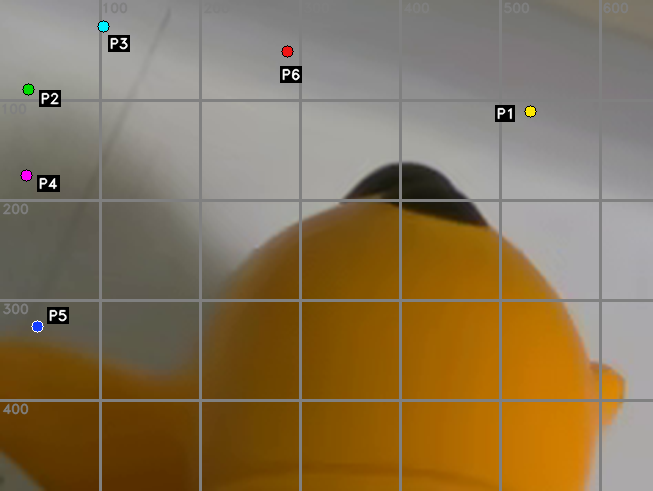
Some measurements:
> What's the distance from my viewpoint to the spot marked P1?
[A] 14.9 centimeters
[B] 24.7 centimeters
[B] 24.7 centimeters
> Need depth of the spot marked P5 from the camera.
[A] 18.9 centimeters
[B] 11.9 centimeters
[A] 18.9 centimeters
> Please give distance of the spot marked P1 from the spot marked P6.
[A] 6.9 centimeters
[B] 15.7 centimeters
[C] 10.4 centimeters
[A] 6.9 centimeters
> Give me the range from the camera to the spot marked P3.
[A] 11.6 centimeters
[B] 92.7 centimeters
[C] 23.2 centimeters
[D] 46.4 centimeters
[C] 23.2 centimeters
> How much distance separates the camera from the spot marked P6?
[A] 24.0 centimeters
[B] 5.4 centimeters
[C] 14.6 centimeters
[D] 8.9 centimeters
[A] 24.0 centimeters
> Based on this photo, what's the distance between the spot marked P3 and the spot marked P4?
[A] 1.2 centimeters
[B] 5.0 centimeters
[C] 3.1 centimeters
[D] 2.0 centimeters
[B] 5.0 centimeters
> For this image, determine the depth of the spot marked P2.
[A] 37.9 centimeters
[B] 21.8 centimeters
[B] 21.8 centimeters
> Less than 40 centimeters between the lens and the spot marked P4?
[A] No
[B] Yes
[B] Yes
